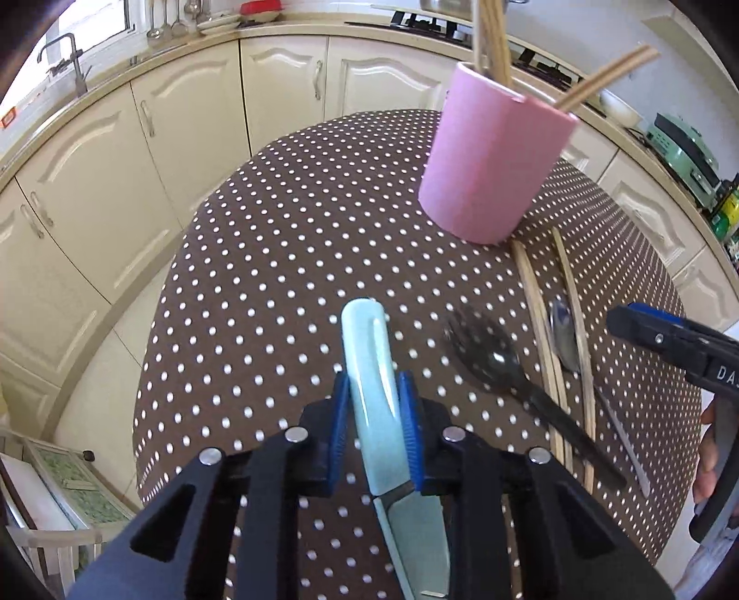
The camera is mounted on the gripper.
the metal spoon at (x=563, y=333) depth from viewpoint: 16.1 centimetres
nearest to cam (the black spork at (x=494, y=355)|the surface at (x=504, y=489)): the surface at (x=504, y=489)
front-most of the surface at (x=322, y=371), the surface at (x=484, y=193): the surface at (x=322, y=371)
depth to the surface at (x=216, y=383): 12.5 centimetres
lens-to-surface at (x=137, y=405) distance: 11.1 centimetres
